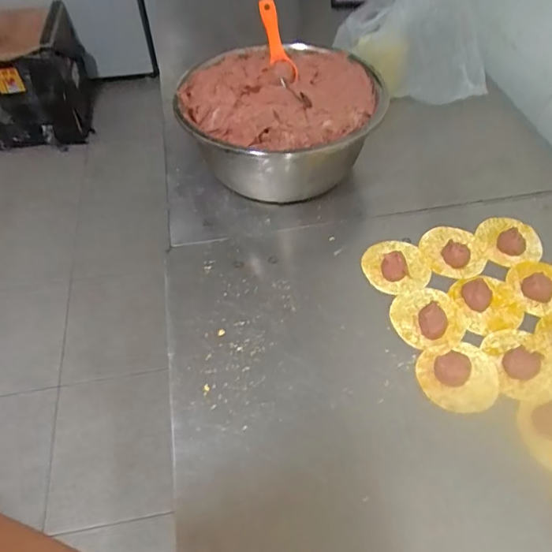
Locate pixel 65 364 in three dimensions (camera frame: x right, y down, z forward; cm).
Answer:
(-61.8, 26.1, 142.9)

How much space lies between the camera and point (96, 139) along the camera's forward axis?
1968 millimetres

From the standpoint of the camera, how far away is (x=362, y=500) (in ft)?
1.46

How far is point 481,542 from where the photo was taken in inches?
16.38

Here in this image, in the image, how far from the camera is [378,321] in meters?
0.56

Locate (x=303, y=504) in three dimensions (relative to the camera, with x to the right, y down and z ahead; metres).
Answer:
(0.025, 0.208, 0.442)

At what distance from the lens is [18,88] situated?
1.83 m

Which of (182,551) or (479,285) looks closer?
(182,551)

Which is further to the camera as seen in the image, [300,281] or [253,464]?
[300,281]

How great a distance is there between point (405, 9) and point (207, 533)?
0.75 metres

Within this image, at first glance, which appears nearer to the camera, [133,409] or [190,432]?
[190,432]

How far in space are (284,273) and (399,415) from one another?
0.22 meters

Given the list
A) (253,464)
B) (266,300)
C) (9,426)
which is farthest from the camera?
(9,426)

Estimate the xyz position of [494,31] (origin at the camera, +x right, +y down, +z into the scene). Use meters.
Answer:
(0.340, -0.382, 0.757)

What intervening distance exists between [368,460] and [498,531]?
0.12 metres

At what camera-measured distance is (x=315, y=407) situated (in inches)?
19.85

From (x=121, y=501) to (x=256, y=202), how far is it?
2.889 ft

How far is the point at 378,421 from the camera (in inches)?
19.36

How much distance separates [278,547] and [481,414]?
0.24 metres

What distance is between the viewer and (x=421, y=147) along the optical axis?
2.525 feet

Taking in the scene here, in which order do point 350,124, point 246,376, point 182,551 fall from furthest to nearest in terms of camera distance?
point 350,124 → point 246,376 → point 182,551

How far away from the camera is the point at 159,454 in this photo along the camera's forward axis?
4.030ft

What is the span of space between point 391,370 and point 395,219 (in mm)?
240
